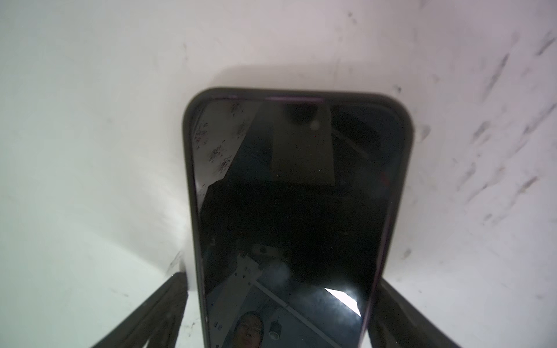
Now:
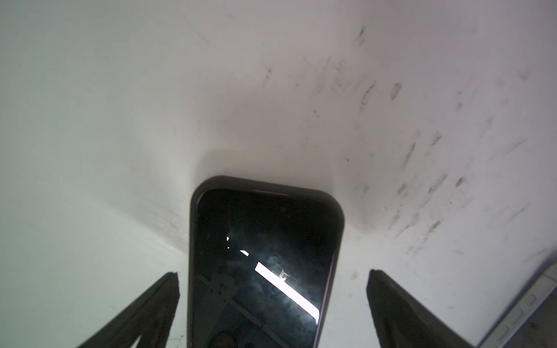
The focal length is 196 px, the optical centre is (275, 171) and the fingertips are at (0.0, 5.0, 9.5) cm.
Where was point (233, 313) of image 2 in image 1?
[259, 294]
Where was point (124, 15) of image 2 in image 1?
out of view
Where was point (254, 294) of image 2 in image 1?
[280, 280]
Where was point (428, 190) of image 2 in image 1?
[522, 131]
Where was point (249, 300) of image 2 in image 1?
[275, 284]
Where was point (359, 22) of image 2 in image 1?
out of view
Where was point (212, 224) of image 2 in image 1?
[220, 196]
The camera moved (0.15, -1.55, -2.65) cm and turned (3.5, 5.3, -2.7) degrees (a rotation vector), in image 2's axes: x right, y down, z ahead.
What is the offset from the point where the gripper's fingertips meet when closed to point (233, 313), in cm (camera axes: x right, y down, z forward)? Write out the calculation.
Match in image 1: (259, 294)
Lens distortion: small
Without the rotation = (259, 294) rotated by (-3.5, -5.3, 2.7) degrees = (233, 312)
Disparity in y = 312 - 313 = -1 px, too small to triangulate
Depth by eye ≈ 11.0 cm
Right of the camera ≈ -2.3 cm
Down from the camera ≈ 7.5 cm
From the fingertips = (right, down, depth) - fingertips = (-2.3, 7.5, 11.0) - (0.0, 5.0, 9.5) = (-2.3, 2.5, 1.5) cm
Would closing now pinch that exact spot? no
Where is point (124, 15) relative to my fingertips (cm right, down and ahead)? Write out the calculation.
Match in image 1: out of view, so can't triangulate
Depth by eye ≈ 8.1 cm
Right of the camera ≈ -6.3 cm
Down from the camera ≈ -6.1 cm
From the fingertips = (right, down, depth) - fingertips = (-6.3, -6.1, 8.1) - (0.0, 5.0, 9.5) = (-6.3, -11.1, -1.4) cm
Would closing now pinch that exact spot? no
